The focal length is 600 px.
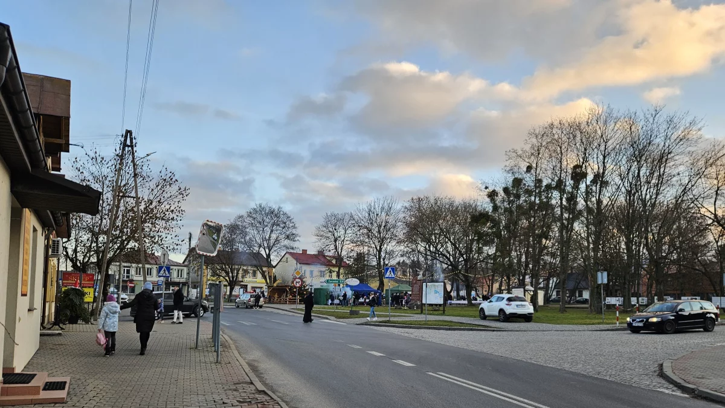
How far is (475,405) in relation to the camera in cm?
865

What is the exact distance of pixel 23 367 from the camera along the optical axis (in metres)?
11.0

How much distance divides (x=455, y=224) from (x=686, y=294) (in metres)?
36.4

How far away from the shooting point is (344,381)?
10.7 meters

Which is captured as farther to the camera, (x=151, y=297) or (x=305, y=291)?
(x=305, y=291)

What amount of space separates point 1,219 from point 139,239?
20869 millimetres

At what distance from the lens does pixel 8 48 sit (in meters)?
5.12

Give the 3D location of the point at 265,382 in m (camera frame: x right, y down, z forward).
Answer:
(-1.72, 3.18, 10.65)

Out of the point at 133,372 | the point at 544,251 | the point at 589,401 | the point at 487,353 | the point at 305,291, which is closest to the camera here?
the point at 589,401

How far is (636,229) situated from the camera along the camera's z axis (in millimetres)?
46594

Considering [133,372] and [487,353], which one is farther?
[487,353]

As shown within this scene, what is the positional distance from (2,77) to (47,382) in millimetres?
5680

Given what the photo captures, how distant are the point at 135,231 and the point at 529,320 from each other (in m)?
21.3

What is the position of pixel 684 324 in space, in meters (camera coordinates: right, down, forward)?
(13.77, 5.16, 25.59)

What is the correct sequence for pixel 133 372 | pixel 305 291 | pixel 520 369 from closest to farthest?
pixel 133 372
pixel 520 369
pixel 305 291

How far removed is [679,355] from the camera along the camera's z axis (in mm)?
16484

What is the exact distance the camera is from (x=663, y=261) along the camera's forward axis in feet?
163

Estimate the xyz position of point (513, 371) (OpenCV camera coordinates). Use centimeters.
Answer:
(318, 353, 1264)

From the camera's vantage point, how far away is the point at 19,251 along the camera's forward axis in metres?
10.1

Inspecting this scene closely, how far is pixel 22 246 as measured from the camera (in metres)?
10.2

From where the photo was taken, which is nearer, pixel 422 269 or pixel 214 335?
pixel 214 335

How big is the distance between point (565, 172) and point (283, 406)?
4221 cm

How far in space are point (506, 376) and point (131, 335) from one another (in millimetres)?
12983
